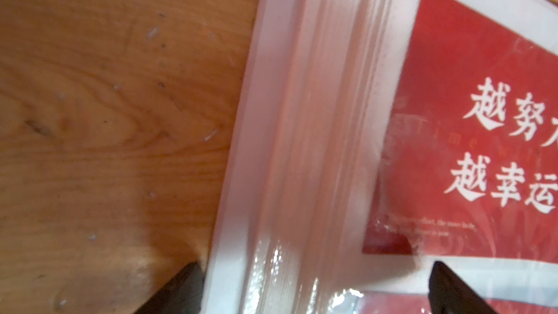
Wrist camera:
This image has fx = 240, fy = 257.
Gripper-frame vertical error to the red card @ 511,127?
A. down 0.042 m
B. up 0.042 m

B. up 0.042 m

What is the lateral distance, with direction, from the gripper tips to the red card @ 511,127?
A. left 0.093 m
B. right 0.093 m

B. right 0.093 m

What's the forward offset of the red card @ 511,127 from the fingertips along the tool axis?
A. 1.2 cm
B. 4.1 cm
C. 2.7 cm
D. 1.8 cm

B. 4.1 cm

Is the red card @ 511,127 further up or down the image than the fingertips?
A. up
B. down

A. up

